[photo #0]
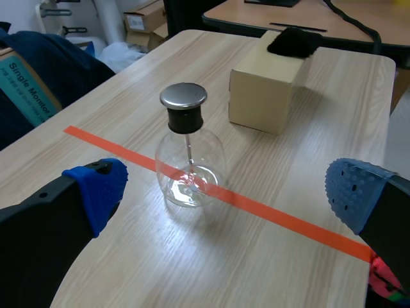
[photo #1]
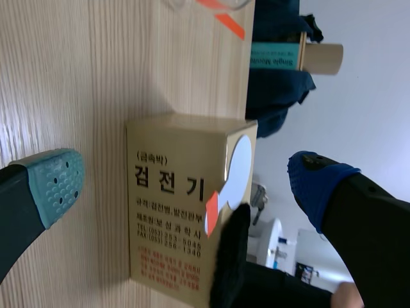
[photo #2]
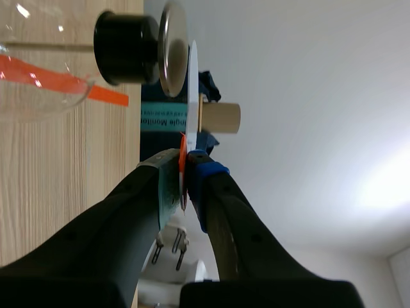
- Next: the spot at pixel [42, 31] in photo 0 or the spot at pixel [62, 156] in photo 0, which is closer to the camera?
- the spot at pixel [62, 156] in photo 0
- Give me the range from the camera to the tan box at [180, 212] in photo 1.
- about 0.229 meters
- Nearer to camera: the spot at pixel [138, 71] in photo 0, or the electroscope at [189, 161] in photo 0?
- the electroscope at [189, 161] in photo 0
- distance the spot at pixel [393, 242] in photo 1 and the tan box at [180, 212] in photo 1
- about 0.184 meters
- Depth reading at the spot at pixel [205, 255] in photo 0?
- about 0.298 meters
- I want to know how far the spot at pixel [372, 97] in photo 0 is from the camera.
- about 0.489 meters
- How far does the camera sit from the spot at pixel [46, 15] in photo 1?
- about 0.159 meters
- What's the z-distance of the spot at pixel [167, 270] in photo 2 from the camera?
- about 2.435 meters
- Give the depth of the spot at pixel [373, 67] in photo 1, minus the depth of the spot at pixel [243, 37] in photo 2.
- 0.159 meters
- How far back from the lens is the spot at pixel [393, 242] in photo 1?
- about 0.063 meters
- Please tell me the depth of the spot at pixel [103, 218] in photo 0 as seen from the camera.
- about 0.097 meters
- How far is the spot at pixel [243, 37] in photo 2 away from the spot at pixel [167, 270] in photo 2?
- about 2.236 meters
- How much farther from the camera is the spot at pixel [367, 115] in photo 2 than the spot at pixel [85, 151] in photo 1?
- 0.919 meters
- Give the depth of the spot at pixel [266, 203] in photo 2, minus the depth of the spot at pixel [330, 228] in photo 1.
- 1.726 meters
